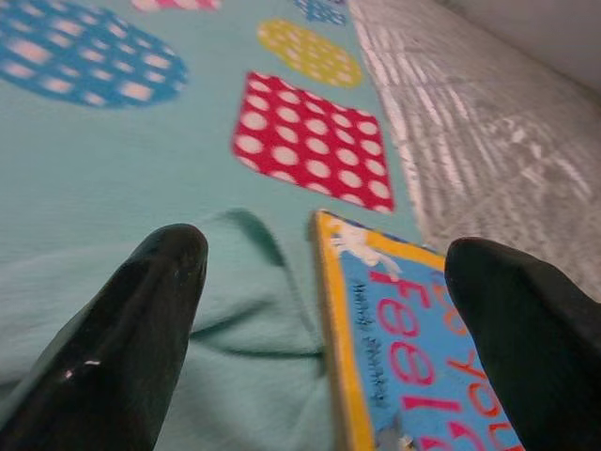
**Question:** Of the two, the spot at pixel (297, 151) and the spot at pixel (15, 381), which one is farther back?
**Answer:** The spot at pixel (297, 151).

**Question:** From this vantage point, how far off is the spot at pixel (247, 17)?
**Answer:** 427 millimeters.

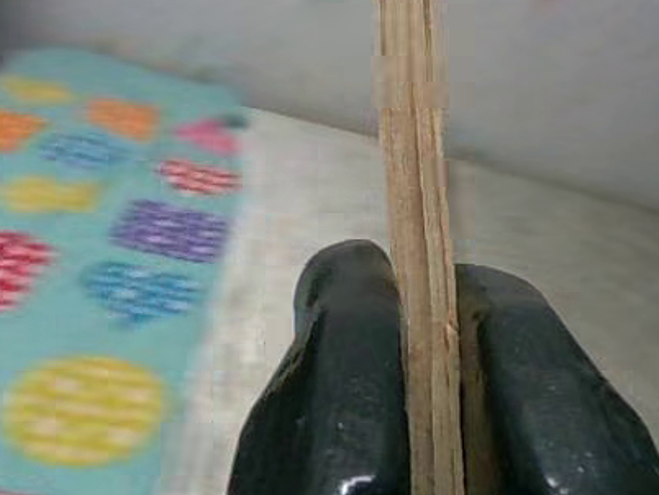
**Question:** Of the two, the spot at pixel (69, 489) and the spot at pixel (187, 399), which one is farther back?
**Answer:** The spot at pixel (187, 399).

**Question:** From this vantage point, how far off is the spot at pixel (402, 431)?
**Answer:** 62 millimeters.

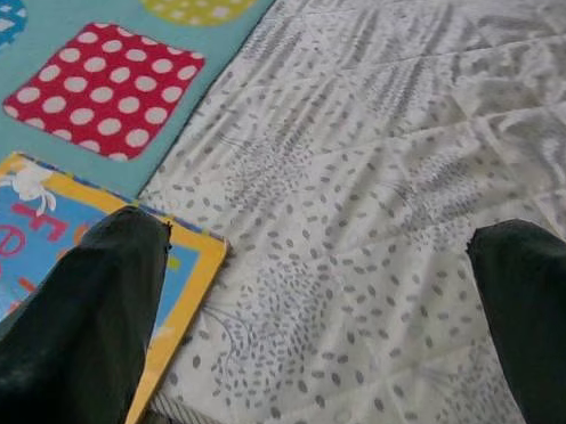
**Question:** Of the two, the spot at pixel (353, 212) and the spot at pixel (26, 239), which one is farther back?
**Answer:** The spot at pixel (353, 212).

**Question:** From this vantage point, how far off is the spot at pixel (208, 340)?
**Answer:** 310 millimeters.

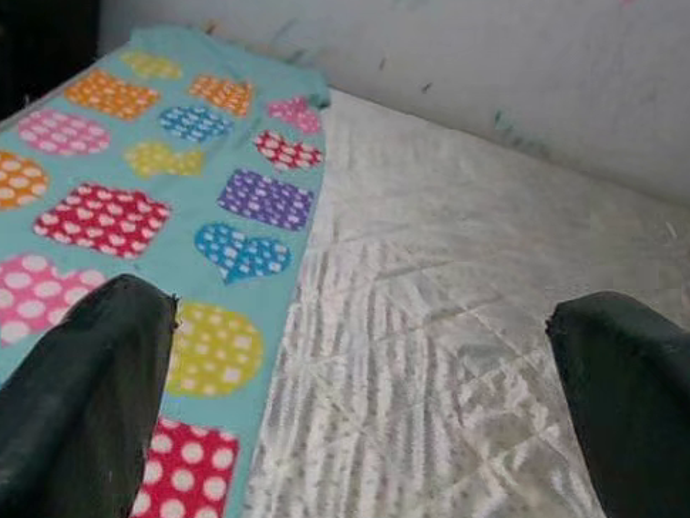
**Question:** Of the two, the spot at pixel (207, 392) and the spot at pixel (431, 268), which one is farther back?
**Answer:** The spot at pixel (431, 268).

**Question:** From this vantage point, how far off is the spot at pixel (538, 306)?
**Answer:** 858 millimeters.

